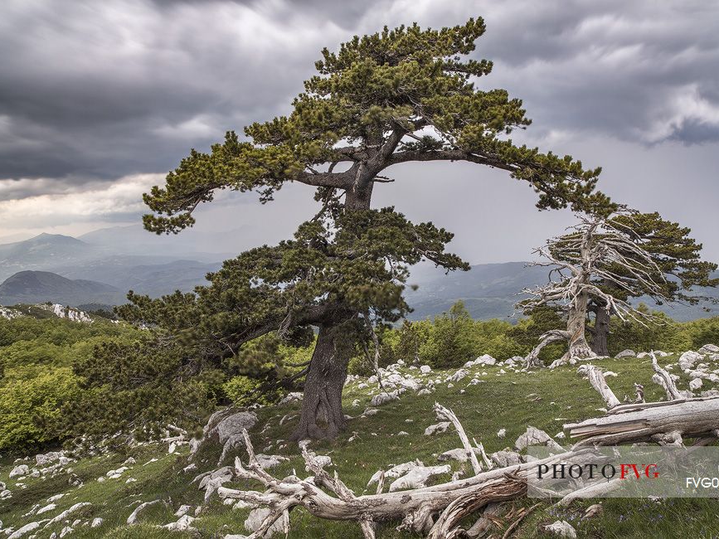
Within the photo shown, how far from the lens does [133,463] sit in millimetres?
23896

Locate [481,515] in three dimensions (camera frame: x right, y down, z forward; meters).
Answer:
(2.06, 4.14, 6.42)

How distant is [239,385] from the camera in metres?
35.6

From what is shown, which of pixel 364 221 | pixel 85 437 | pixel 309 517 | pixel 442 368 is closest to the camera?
pixel 309 517

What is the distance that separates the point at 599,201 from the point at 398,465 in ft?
35.8

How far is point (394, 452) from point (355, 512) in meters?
7.72

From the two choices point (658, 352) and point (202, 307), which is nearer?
point (202, 307)

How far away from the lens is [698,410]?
6543mm

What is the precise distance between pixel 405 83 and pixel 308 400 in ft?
45.8

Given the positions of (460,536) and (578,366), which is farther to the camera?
(578,366)

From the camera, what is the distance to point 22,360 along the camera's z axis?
61332 millimetres

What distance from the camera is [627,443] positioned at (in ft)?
22.2

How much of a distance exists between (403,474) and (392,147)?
1309cm

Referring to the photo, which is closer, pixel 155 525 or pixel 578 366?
pixel 155 525

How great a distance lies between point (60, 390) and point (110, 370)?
109ft

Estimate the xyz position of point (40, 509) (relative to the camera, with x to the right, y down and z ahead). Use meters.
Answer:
(-14.90, 11.19, 17.85)

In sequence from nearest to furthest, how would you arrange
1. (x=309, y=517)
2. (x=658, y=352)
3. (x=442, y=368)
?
(x=309, y=517) → (x=658, y=352) → (x=442, y=368)

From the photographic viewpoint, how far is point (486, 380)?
24.5m

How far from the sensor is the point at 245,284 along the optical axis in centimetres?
1408

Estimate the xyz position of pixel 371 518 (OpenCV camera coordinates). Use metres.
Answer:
(0.20, 4.31, 6.60)

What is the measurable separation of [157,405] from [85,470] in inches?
743

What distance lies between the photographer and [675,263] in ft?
103

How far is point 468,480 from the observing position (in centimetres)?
662
